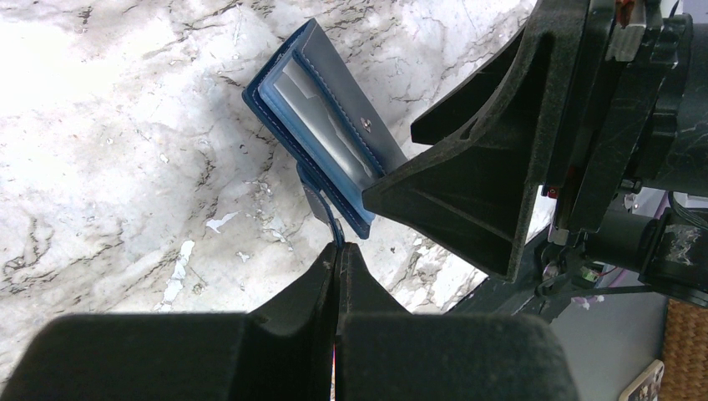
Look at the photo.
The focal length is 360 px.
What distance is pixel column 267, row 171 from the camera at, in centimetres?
21.3 cm

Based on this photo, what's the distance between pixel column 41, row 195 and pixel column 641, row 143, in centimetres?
23.9 cm

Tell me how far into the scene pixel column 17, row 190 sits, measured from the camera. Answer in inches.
6.1 in

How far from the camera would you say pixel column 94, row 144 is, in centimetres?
16.6 cm

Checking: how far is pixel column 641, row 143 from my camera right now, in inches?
4.7 in

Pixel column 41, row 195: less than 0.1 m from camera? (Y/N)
N

